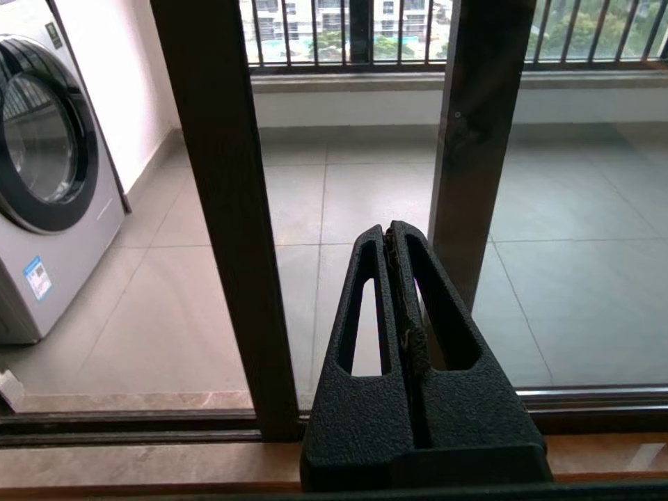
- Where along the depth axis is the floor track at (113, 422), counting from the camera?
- 40.8 inches
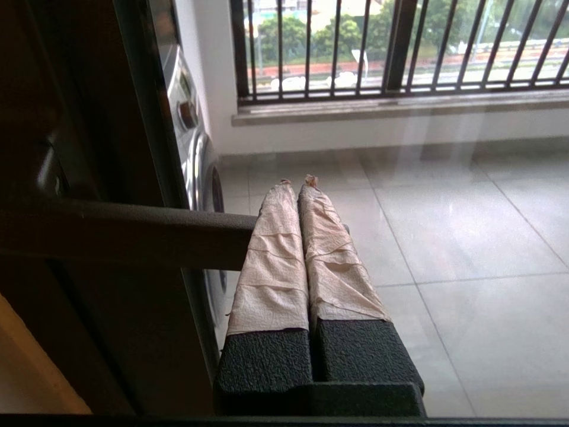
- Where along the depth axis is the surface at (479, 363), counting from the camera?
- 49.1 inches
